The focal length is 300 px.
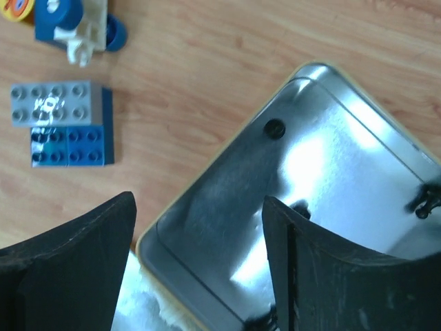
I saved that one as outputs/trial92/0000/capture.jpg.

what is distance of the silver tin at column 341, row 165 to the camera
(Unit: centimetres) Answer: 23.8 centimeters
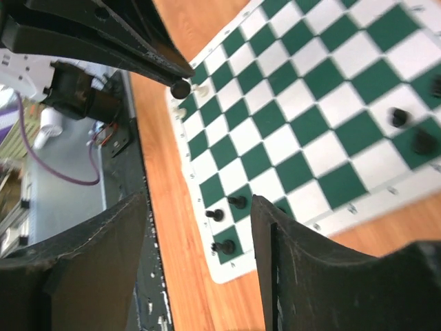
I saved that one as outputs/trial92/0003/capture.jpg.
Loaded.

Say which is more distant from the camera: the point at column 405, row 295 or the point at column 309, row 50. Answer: The point at column 309, row 50
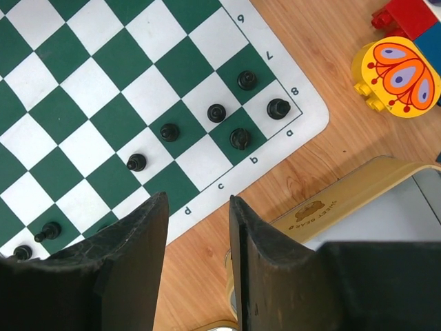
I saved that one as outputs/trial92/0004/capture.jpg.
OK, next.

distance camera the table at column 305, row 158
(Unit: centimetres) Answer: 26.0 centimeters
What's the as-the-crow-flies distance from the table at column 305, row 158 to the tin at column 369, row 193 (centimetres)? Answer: 6.3 centimeters
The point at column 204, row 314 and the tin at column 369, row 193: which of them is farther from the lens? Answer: The point at column 204, row 314
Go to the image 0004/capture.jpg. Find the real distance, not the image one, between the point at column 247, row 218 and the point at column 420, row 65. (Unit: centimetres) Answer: 19.3 centimeters
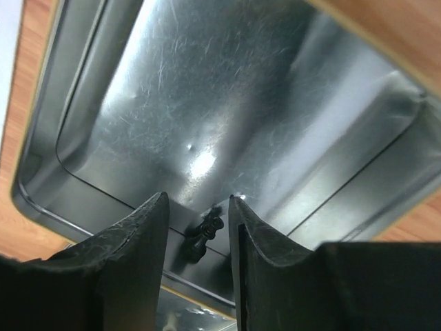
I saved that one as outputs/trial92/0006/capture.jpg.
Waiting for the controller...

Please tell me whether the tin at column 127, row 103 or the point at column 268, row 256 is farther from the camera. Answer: The tin at column 127, row 103
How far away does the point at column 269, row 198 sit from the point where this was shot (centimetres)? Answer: 21.9 centimeters
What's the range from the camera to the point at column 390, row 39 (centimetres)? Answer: 15.8 centimeters
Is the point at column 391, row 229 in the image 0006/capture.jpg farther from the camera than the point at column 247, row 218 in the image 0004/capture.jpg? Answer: Yes
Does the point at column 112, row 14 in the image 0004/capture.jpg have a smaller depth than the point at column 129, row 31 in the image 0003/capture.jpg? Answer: No
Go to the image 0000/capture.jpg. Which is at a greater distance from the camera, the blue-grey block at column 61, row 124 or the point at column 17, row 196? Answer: The point at column 17, row 196
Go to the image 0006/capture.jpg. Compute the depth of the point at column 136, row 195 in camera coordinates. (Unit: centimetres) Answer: 23.0 centimeters
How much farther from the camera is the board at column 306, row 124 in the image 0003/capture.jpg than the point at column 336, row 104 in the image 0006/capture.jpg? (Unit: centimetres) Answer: 14.6 centimeters
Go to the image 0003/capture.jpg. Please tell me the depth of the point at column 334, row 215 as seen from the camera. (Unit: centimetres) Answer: 28.5 centimeters
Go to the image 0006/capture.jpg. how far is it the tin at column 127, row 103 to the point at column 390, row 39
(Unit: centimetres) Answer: 15.6 centimeters
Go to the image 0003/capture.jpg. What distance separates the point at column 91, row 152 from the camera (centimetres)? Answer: 63.5 centimeters
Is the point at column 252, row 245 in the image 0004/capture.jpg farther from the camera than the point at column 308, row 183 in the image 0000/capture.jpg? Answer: No
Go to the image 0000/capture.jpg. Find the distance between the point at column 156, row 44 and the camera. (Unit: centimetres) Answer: 24.2 centimeters
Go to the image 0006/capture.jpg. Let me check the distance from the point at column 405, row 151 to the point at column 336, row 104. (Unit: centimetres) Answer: 4.7 centimeters
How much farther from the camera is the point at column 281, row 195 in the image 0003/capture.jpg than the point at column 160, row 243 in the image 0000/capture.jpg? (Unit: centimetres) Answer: 7.4 centimeters
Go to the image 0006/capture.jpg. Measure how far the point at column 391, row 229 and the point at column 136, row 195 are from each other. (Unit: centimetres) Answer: 19.5 centimeters
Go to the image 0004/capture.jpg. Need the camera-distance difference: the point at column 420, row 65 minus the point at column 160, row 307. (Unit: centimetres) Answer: -6.5 centimeters
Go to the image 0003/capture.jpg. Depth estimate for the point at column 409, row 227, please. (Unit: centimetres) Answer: 24.5 centimeters
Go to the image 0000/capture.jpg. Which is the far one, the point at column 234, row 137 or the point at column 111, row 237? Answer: The point at column 234, row 137
